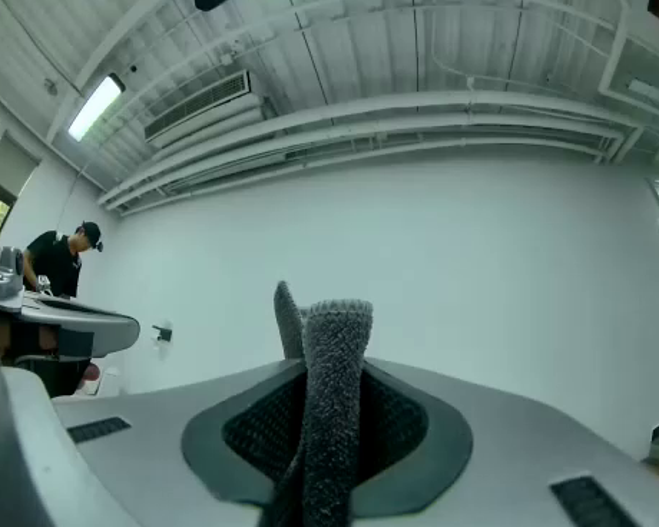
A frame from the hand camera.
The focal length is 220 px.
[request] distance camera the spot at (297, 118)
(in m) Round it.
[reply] 1.3 m
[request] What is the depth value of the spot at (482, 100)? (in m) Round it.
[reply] 1.0 m
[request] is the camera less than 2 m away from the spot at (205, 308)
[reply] yes
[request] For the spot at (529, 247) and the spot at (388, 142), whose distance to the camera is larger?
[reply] the spot at (388, 142)
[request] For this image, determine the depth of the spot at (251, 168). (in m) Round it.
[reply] 1.9 m
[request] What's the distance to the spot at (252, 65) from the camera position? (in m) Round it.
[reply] 1.1 m
